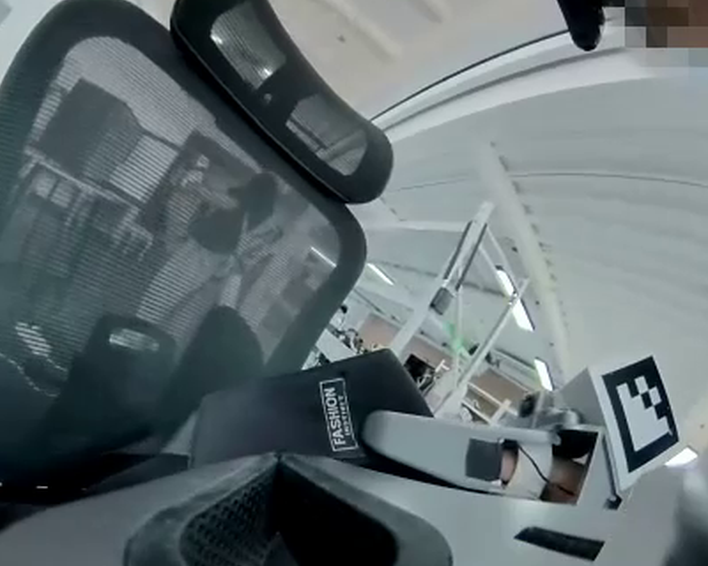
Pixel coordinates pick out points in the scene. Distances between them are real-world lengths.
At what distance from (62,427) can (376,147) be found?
545mm

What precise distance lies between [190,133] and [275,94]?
0.382ft

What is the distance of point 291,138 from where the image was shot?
0.32 metres

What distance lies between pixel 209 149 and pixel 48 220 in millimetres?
173

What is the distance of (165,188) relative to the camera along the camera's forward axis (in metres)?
0.21

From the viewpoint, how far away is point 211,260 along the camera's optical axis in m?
0.27

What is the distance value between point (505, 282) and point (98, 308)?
69.75 inches

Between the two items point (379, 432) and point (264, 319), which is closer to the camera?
point (379, 432)

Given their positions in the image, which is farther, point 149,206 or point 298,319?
point 298,319

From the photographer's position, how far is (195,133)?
0.23 m

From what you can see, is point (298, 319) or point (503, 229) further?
point (503, 229)

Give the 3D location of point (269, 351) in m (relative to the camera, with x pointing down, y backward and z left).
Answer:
(0.096, -0.356, 0.117)

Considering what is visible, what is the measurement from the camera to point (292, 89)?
0.992ft

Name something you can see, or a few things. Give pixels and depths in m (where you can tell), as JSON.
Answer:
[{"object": "white label", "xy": [335, 411], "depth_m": 0.158}, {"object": "bag", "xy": [282, 416]}]

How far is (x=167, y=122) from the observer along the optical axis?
0.671ft

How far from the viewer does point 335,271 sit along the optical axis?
0.43m

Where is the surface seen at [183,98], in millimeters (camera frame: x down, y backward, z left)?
(-197, -213, 156)

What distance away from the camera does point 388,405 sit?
157 millimetres
